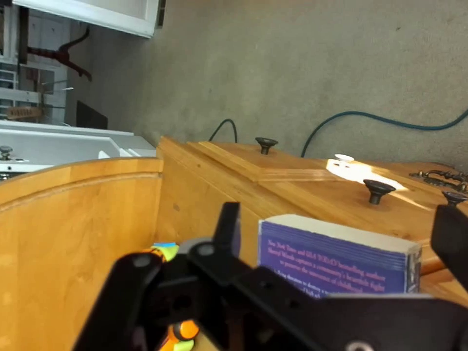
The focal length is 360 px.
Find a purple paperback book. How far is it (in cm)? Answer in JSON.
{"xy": [328, 263], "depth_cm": 19.3}
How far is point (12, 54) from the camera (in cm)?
490.8
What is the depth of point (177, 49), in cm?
236.2
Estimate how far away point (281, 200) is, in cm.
30.7
